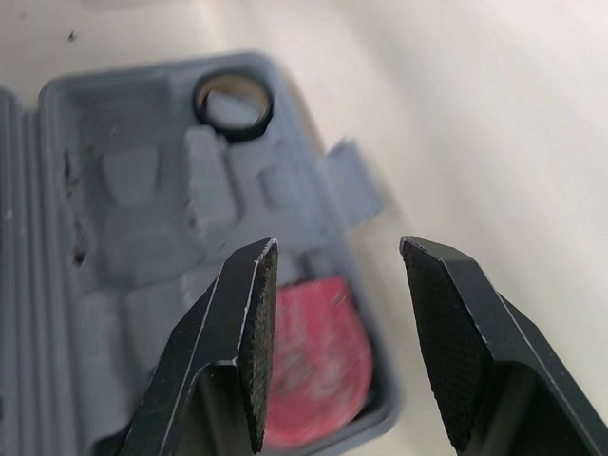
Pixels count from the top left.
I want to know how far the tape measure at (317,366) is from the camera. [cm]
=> ~14 cm.
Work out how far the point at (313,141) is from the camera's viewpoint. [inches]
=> ~8 in.
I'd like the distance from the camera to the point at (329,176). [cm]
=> ~19 cm.
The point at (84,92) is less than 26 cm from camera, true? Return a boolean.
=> True
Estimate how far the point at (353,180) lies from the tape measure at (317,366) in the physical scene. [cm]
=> ~9 cm.
